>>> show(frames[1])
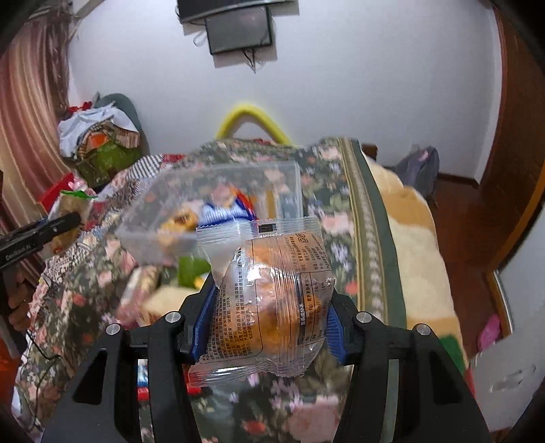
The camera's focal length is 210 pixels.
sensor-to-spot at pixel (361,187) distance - 15.1 in
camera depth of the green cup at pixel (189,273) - 9.2 in
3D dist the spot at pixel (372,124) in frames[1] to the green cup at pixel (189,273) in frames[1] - 58.7 in
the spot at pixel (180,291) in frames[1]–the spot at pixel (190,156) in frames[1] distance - 20.3 in
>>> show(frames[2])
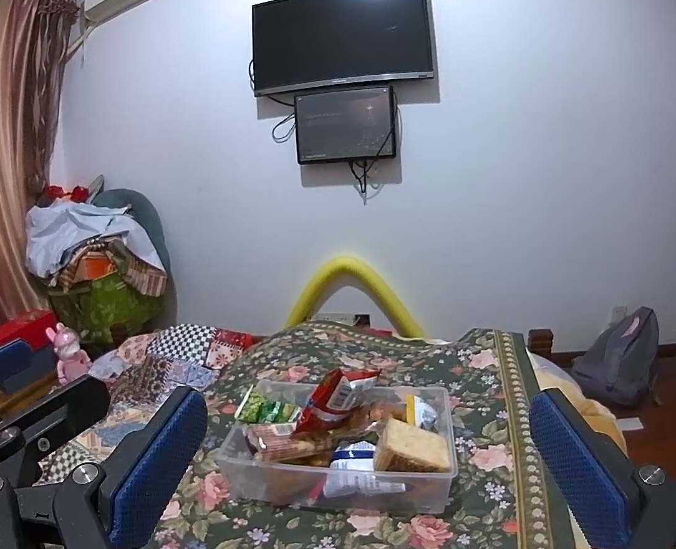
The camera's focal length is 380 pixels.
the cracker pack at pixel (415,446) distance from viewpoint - 14.3 in
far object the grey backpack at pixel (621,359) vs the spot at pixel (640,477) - the grey backpack at pixel (621,359)
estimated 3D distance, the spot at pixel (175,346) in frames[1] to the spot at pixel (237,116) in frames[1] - 58.6 in
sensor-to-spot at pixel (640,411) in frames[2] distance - 44.1 in
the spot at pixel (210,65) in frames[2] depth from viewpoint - 59.8 in
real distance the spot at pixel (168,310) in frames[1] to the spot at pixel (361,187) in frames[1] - 15.2 in
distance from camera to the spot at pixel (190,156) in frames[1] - 24.1 in
